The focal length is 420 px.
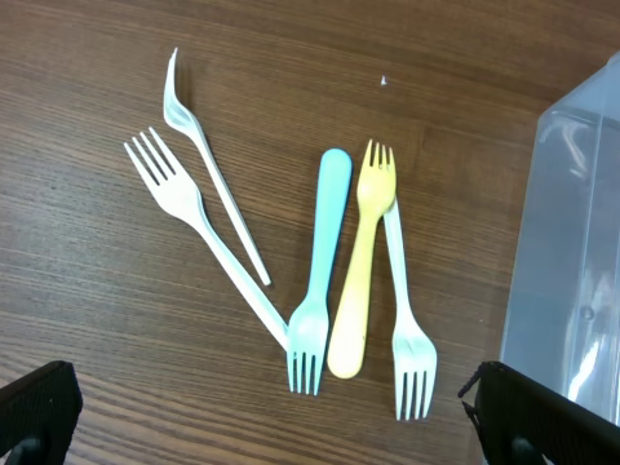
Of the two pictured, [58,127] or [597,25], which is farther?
[597,25]

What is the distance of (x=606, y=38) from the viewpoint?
1.182ft

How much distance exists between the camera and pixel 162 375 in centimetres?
24.3

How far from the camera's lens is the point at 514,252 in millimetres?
301

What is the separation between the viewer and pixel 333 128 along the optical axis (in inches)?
11.76

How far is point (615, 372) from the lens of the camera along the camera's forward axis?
0.637 ft

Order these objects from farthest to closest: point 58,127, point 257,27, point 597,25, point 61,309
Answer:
point 597,25 → point 257,27 → point 58,127 → point 61,309

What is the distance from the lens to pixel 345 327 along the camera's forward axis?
264 millimetres

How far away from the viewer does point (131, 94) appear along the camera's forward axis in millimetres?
278

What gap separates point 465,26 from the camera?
0.339 meters

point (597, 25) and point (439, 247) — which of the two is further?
point (597, 25)

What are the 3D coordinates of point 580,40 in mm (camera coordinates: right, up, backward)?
(220, 156, -355)

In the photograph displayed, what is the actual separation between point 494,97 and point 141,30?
266 mm

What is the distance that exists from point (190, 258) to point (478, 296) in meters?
0.192

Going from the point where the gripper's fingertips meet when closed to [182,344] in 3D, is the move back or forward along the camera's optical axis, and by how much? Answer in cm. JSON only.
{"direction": "forward", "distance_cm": 15.4}

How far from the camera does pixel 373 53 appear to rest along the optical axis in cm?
31.8

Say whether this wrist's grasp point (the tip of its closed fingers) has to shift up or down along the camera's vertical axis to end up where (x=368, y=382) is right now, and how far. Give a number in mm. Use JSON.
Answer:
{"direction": "down", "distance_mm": 60}

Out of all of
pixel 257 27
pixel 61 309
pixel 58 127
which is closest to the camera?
pixel 61 309

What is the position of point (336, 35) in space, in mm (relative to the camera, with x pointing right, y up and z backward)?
(20, 148, -316)

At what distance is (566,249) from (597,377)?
0.081 m

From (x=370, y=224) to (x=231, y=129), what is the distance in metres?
0.114

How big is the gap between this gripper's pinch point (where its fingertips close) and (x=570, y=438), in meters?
0.056

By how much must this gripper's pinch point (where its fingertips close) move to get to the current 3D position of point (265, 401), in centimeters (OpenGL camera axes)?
(-1.9, -6.8, -15.6)

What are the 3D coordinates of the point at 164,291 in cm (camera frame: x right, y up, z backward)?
(-9.0, -3.6, -25.4)

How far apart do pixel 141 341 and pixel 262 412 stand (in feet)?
0.277

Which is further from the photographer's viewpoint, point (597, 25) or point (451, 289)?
point (597, 25)

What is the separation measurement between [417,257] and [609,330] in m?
0.111
